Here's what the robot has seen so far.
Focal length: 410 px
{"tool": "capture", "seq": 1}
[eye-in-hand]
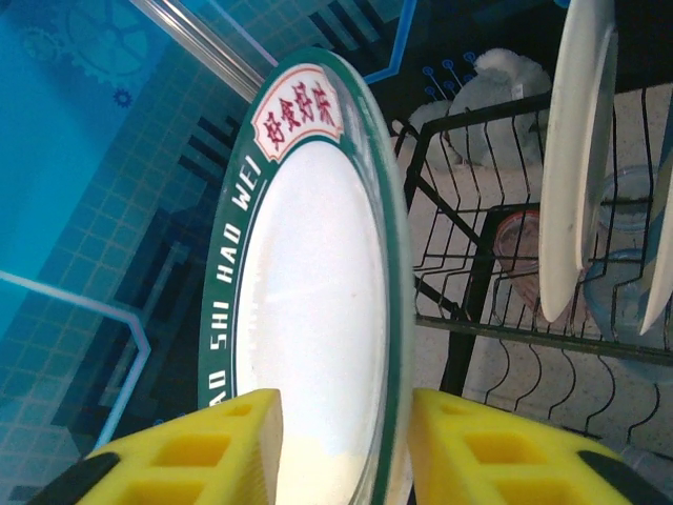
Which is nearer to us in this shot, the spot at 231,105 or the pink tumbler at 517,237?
pink tumbler at 517,237

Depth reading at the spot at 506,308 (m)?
0.512

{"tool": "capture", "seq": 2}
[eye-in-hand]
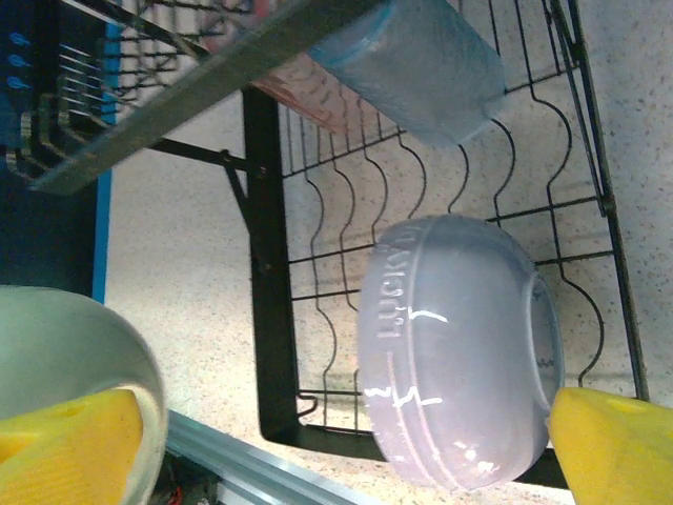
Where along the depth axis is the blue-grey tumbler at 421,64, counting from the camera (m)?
0.241

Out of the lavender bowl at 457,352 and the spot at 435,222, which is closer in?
lavender bowl at 457,352

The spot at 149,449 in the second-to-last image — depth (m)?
0.065

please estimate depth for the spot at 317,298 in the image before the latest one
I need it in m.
0.167

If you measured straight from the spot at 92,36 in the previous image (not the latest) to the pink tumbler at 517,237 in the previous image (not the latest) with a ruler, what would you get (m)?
0.694

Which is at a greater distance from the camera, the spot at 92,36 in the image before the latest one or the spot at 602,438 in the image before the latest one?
spot at 92,36 in the image before the latest one

